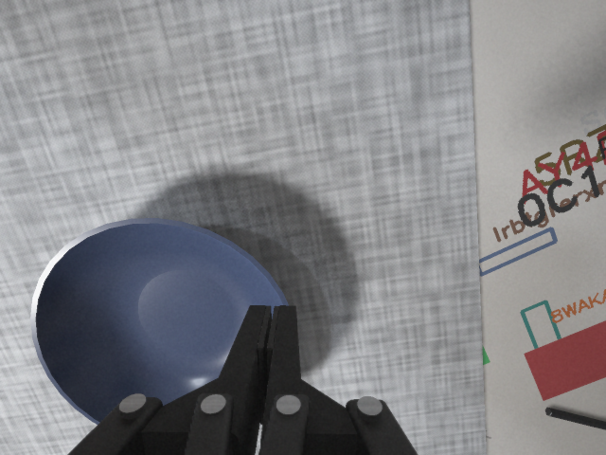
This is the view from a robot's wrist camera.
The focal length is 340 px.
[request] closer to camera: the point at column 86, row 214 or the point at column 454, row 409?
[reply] The point at column 86, row 214
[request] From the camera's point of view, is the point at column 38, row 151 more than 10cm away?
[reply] Yes
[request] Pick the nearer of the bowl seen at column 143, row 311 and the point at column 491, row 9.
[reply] The point at column 491, row 9
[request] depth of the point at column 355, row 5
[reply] 19.0cm
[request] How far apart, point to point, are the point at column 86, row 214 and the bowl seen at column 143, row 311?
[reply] 7.6cm
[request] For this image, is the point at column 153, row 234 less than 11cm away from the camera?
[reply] No
